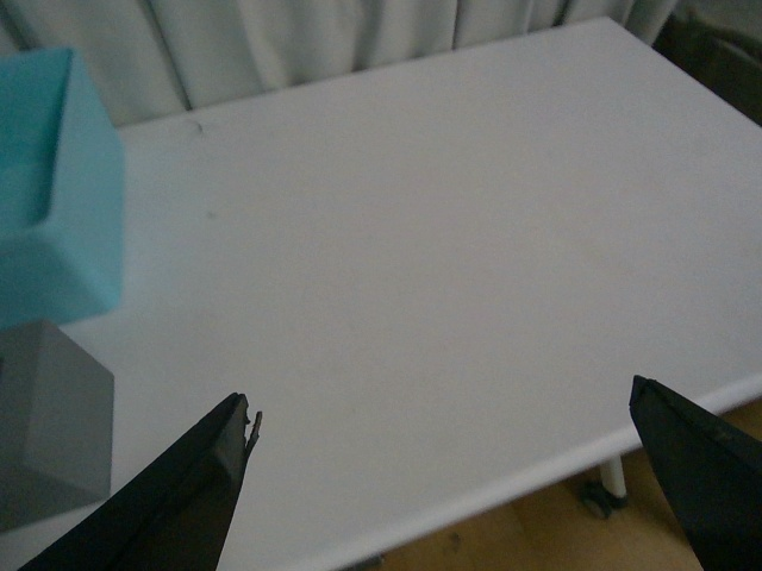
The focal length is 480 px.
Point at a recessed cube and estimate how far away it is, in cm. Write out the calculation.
Location: (56, 391)
Edge pixels: (56, 327), (56, 513)
Size in pixels = 513 − 327 = 186 px
True size ≈ 11.4 cm
Distance = focal length × true size / size in pixels = 480 × 11.4 / 186 = 29.4 cm
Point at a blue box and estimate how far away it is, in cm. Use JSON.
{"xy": [62, 155], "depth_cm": 33.2}
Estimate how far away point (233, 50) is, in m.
0.501
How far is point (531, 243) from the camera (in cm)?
41.8
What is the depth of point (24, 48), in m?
0.438
